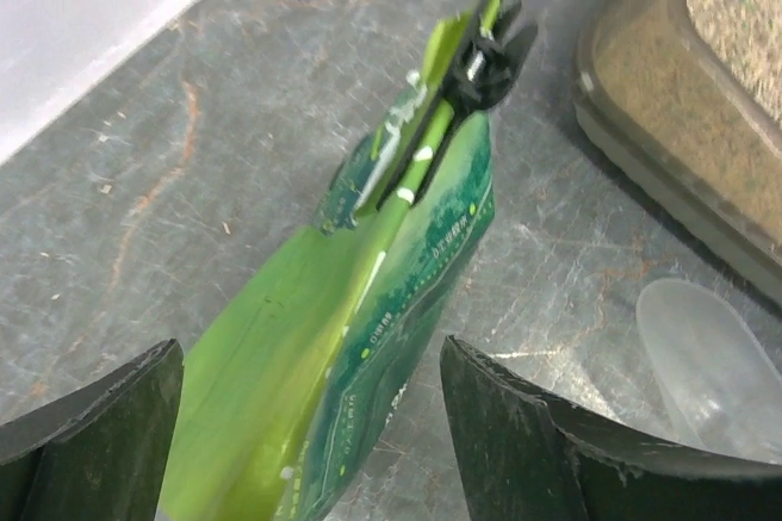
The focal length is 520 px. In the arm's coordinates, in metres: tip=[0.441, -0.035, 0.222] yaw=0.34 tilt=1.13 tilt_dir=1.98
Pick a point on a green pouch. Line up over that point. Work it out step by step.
Green pouch: pixel (300, 363)
Going straight down, the gripper lands at: (313, 352)
Error right in the picture ≈ -0.003 m
Error up in the picture ≈ -0.003 m
Picture right, in the arm's axes = (cos(yaw), sin(yaw)) = (cos(0.34), sin(0.34)) = (0.943, 0.333)
Picture up, in the arm's axes = (-sin(yaw), cos(yaw)) = (-0.333, 0.943)
Move = error right × picture right + error up × picture up = -0.003 × (0.943, 0.333) + (-0.003) × (-0.333, 0.943) = (-0.002, -0.004) m
Goal = tip + move = (0.441, -0.035) + (-0.002, -0.004) = (0.439, -0.039) m
Length of the move = √((-0.002)² + (-0.004)²) = 0.004 m
Lined up before the move (within 0.02 m)? 0.004 < 0.02, so yes
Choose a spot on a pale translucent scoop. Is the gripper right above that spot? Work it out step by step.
Pale translucent scoop: pixel (725, 392)
Going straight down, the gripper lands at: (313, 352)
Error right in the picture ≈ 0.232 m
Error up in the picture ≈ -0.005 m
Picture right, in the arm's axes = (cos(yaw), sin(yaw)) = (cos(0.34), sin(0.34)) = (0.943, 0.333)
Picture up, in the arm's axes = (-sin(yaw), cos(yaw)) = (-0.333, 0.943)
Move = error right × picture right + error up × picture up = 0.232 × (0.943, 0.333) + (-0.005) × (-0.333, 0.943) = (0.220, 0.073) m
Goal = tip + move = (0.441, -0.035) + (0.220, 0.073) = (0.661, 0.038) m
Length of the move = √(0.220² + 0.073²) = 0.232 m
Lined up (within 0.02 m)? 0.232 ≥ 0.02, so no
